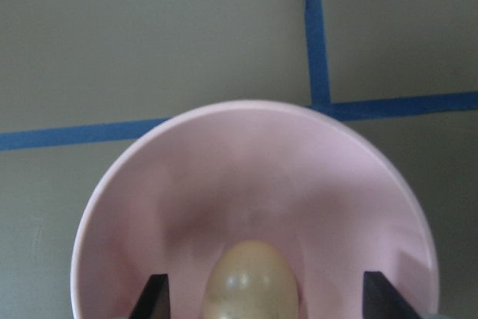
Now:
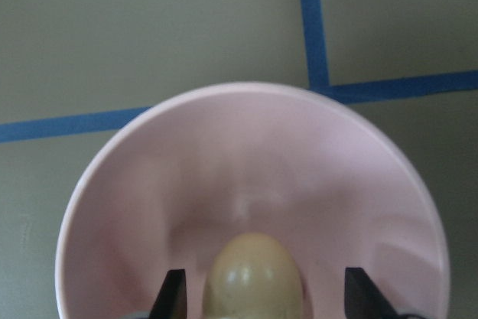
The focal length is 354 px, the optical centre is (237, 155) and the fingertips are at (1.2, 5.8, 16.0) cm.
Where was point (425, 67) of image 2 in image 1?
[421, 88]
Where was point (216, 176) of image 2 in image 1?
[219, 186]
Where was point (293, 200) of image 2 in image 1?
[294, 211]
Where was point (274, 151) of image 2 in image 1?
[278, 164]
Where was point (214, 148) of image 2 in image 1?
[221, 159]
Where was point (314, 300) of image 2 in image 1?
[310, 306]
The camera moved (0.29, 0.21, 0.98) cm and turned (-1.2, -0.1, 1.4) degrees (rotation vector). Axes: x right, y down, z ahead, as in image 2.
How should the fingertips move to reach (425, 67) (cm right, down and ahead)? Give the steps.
Same point in image 1: (421, 88)
Lens distortion: small
Without the rotation = (421, 88) rotated by (1.2, 0.1, -1.4) degrees = (421, 76)
Parallax in y = 76 - 67 = 9 px, too small to triangulate
Depth ≈ 17.2 cm
Right of the camera = (x - centre x) · depth / focal length = (425 - 237) · 17.2 / 354 = 9.1 cm
Down from the camera = (y - centre y) · depth / focal length = (67 - 155) · 17.2 / 354 = -4.3 cm
Offset = (right, down, depth) - fingertips = (9.1, -4.3, 17.2) - (1.2, 5.8, 16.0) = (7.9, -10.1, 1.2) cm
Between the fingers? no
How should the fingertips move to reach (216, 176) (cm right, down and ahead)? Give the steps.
Same point in image 1: (219, 186)
Lens distortion: small
Without the rotation = (219, 186) rotated by (1.2, 0.1, -1.4) degrees = (220, 179)
Parallax in x = 220 - 216 = 4 px, too small to triangulate
Depth ≈ 16.5 cm
Right of the camera = (x - centre x) · depth / focal length = (216 - 237) · 16.5 / 354 = -1.0 cm
Down from the camera = (y - centre y) · depth / focal length = (176 - 155) · 16.5 / 354 = 1.0 cm
Offset = (right, down, depth) - fingertips = (-1.0, 1.0, 16.5) - (1.2, 5.8, 16.0) = (-2.2, -4.8, 0.5) cm
Between the fingers? no
